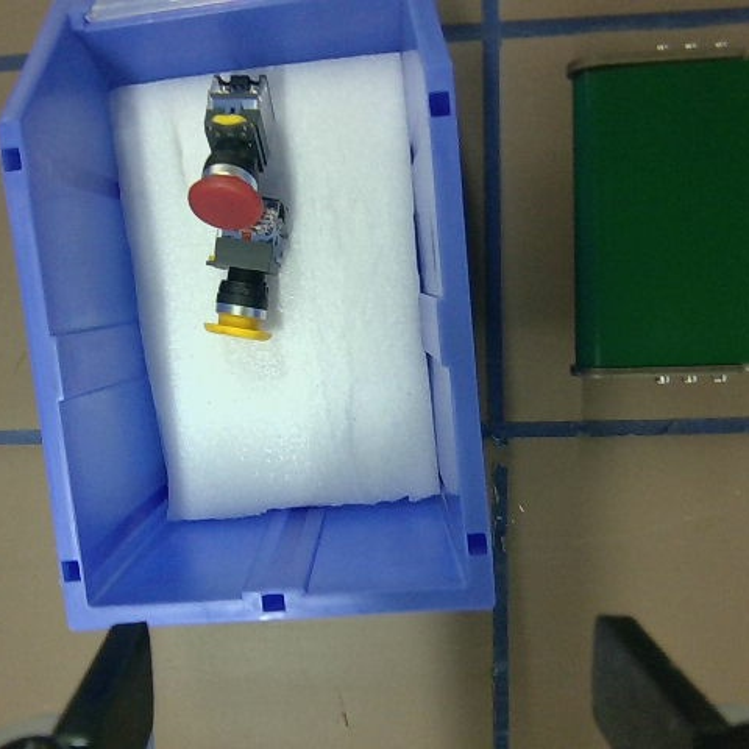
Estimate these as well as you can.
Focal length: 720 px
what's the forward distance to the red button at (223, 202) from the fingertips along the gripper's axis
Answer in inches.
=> 8.9
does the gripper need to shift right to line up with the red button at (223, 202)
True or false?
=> False.
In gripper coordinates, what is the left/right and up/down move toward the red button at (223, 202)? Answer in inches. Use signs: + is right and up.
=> [-2.3, 4.8]
